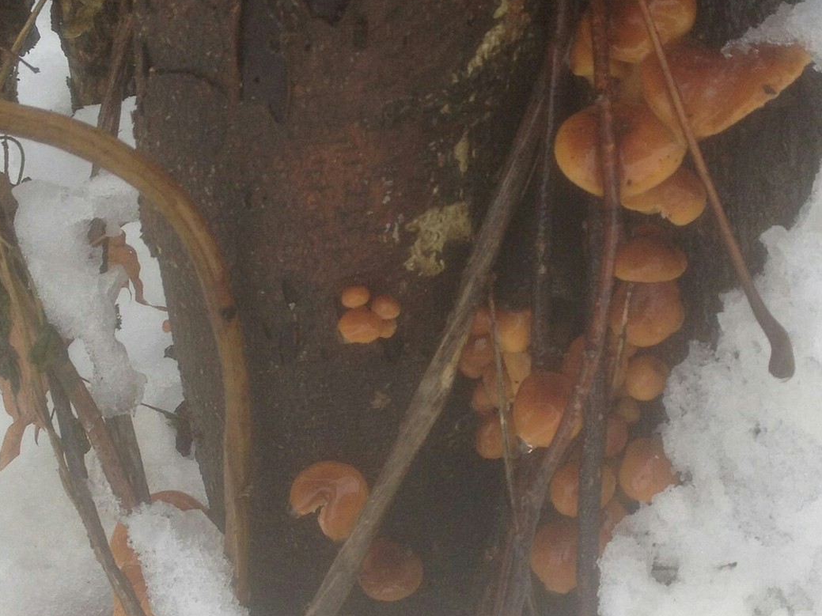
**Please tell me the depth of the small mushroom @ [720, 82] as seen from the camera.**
401 millimeters

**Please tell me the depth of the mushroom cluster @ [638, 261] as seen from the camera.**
432 millimeters

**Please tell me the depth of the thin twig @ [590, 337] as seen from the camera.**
426 millimeters

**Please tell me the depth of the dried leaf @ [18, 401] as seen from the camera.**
550 millimeters

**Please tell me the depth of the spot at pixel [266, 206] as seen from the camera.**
419 millimeters

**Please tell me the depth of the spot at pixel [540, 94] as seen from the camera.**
418 millimeters

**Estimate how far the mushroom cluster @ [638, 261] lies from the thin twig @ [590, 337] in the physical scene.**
28 millimeters

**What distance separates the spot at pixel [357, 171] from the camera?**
409 millimeters

